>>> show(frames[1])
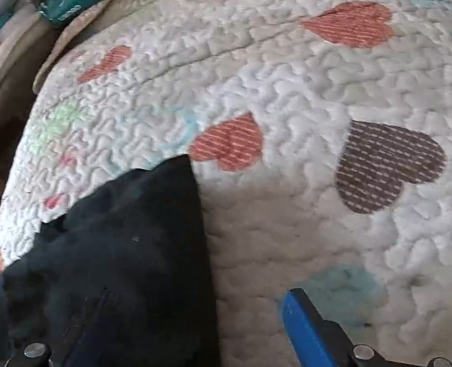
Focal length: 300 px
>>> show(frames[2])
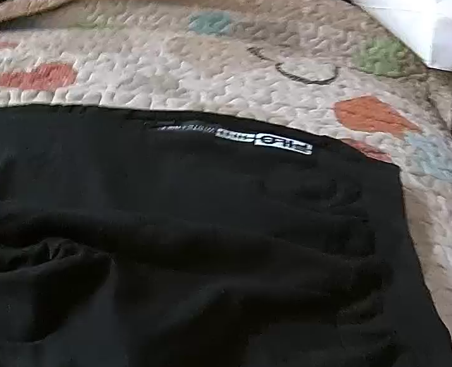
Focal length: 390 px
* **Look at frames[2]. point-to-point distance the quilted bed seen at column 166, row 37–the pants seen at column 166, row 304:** 15.3 inches
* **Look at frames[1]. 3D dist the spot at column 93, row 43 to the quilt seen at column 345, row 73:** 16.7 inches
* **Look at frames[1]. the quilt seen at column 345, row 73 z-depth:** 8.7 inches
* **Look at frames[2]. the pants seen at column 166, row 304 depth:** 7.1 inches
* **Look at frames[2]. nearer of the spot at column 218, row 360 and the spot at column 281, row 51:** the spot at column 218, row 360
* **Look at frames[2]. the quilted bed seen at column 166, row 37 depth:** 18.7 inches
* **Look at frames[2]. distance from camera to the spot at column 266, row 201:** 10.3 inches
